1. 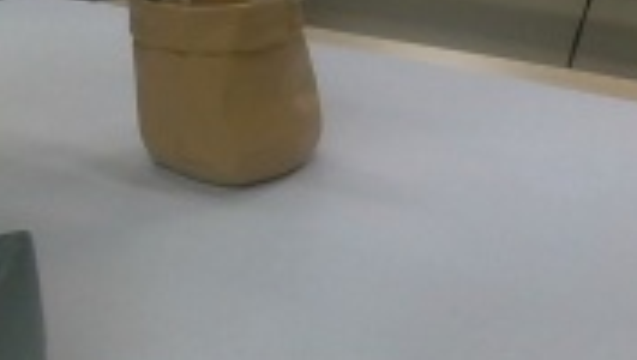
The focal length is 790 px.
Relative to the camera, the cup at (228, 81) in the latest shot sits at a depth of 32.6 centimeters.
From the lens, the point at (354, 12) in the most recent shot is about 178.5 centimeters away.
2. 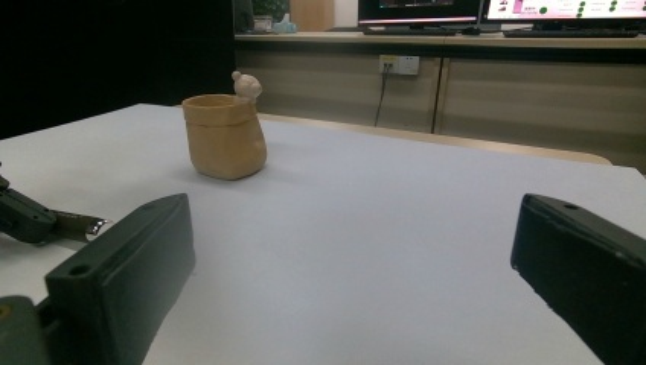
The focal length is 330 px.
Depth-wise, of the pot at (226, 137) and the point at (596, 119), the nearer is the pot at (226, 137).
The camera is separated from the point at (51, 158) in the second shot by 42.0 centimeters.
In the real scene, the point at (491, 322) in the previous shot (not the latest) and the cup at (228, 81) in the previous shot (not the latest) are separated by 14.8 centimeters, point to point.
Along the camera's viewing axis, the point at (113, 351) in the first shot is 24.5 centimeters out.
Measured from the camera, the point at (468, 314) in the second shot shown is 19.1 centimeters away.
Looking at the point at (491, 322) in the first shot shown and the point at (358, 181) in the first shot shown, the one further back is the point at (358, 181) in the first shot shown.
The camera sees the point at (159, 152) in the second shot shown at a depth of 43.0 centimeters.
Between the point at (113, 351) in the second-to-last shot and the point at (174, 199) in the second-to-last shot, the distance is 10.2 centimeters.
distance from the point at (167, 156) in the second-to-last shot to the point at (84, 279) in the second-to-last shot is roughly 8.6 centimeters
